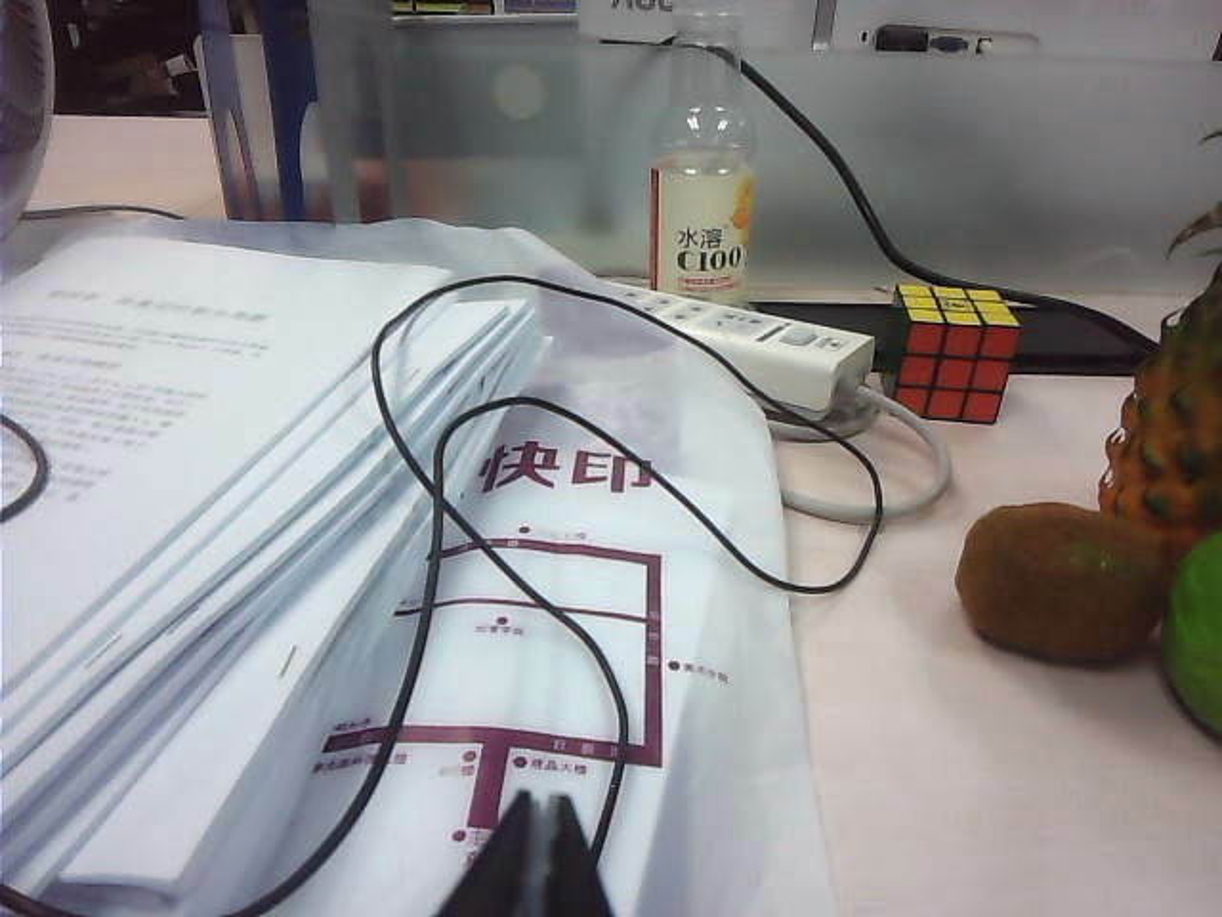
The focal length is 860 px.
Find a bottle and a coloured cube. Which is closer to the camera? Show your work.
Bottle: pixel (701, 180), depth ≈ 52.4 cm
Coloured cube: pixel (951, 339), depth ≈ 46.4 cm
Depths: 46.4 < 52.4
Answer: coloured cube
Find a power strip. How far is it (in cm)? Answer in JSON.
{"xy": [799, 362], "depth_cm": 45.1}
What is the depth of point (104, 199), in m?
0.808
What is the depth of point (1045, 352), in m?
0.555
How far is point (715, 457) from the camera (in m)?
0.393
